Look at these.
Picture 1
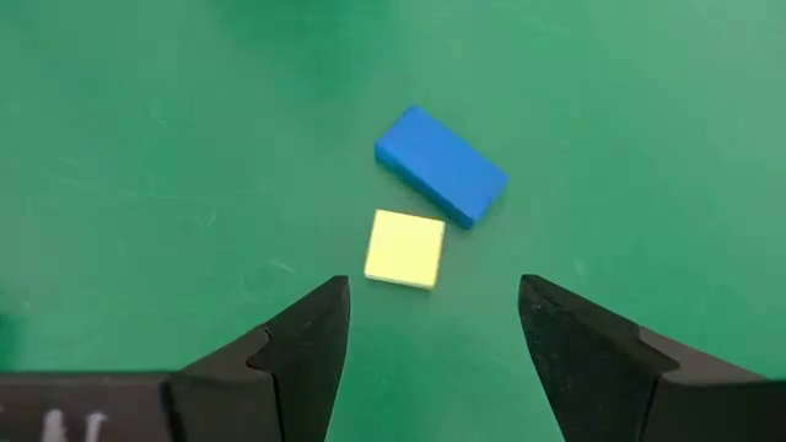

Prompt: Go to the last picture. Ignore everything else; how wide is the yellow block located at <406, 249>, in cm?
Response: 3.1cm.

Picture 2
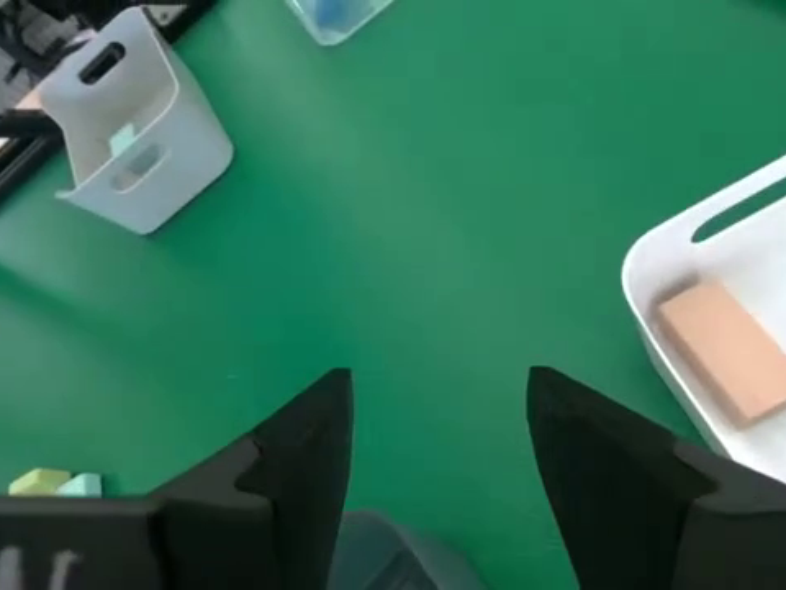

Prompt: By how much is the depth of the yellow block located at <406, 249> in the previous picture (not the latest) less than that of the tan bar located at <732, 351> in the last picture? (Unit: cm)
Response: 5.7cm.

